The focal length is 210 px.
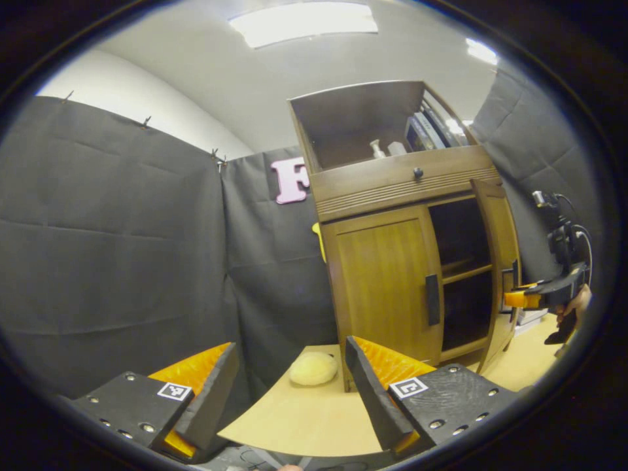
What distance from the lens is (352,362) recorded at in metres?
0.120

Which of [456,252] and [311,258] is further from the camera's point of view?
[311,258]

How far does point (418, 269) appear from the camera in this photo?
0.295 metres

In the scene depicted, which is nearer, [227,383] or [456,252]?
[227,383]

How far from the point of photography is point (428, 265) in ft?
0.966

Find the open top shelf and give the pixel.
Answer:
(367,131)

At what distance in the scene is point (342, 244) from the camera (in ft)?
1.074

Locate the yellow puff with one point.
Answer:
[313,368]

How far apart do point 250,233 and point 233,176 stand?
1.305 ft

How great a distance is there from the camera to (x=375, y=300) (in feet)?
0.988

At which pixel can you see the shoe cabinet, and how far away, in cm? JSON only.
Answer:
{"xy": [406, 229], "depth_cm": 30.3}

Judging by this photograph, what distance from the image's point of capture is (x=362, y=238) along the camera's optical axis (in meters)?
0.320

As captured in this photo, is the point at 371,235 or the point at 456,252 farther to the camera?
the point at 456,252

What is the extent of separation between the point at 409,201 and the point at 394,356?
262 millimetres

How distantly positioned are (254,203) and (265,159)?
0.301m

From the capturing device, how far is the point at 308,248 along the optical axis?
91.3 cm

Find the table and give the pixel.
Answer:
(288,418)

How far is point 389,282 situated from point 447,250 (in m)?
0.291

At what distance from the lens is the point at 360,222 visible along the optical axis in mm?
323

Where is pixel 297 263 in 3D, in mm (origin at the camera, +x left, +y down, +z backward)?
(69, 141, -904)

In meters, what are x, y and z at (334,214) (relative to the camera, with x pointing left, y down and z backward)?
(-0.034, -0.039, -0.336)
